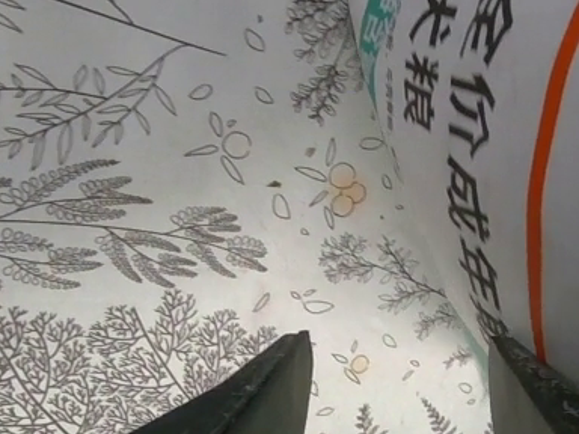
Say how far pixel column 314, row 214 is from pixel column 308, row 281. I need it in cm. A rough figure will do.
2

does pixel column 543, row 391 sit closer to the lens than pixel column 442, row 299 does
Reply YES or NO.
YES

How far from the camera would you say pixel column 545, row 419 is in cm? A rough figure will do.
9

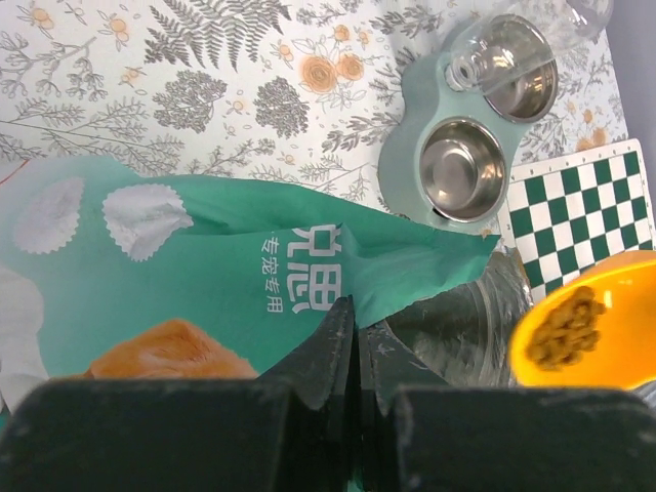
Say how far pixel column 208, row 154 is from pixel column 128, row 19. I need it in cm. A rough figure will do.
14

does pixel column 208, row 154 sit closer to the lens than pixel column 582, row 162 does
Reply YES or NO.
YES

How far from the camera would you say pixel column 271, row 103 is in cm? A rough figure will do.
47

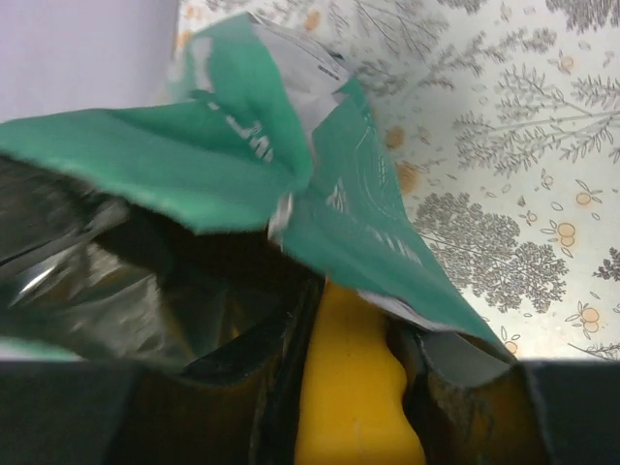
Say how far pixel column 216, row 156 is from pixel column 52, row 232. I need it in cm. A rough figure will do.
4

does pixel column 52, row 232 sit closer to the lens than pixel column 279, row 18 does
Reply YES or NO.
YES

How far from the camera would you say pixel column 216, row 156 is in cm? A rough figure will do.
11

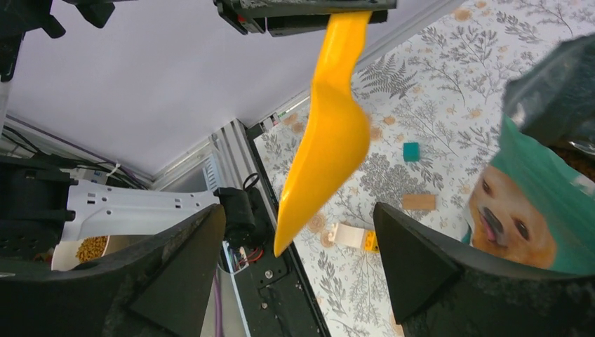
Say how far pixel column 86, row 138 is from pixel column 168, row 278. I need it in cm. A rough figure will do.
71

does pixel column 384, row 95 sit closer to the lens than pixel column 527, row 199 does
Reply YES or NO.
NO

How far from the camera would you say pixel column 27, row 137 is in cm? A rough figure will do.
58

